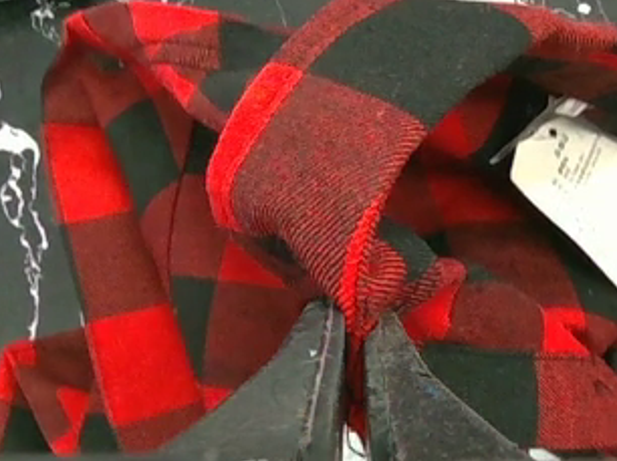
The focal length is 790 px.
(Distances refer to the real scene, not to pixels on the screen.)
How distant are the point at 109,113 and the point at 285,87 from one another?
155mm

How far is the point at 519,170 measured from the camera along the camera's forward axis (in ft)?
0.846

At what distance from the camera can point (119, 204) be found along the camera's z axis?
0.290 m

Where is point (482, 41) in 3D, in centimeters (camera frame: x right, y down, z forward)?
(3.5, -3.8, 15.5)

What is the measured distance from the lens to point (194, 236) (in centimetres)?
27.0

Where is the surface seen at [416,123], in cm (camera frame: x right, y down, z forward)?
(1.9, -1.9, 13.7)

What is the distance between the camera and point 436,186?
0.275m

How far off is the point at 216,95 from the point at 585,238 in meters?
0.135

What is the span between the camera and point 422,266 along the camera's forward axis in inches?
5.64

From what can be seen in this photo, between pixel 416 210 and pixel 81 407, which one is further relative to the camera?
pixel 81 407

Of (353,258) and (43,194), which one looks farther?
(43,194)

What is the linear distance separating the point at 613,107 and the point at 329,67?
0.488ft

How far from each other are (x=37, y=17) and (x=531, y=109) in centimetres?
32.9

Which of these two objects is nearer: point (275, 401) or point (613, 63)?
point (275, 401)

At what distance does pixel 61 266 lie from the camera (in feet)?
1.375

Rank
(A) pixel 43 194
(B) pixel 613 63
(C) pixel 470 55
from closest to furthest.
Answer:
(C) pixel 470 55 < (B) pixel 613 63 < (A) pixel 43 194

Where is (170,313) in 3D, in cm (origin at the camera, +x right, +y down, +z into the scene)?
(-4.8, 2.9, 28.2)

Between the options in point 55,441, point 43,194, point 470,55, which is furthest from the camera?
point 43,194

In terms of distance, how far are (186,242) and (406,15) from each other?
13.4cm

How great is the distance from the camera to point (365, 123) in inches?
5.52

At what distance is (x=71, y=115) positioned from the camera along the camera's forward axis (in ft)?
0.978

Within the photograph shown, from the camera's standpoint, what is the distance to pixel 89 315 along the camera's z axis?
287mm

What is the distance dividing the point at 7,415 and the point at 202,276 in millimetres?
157
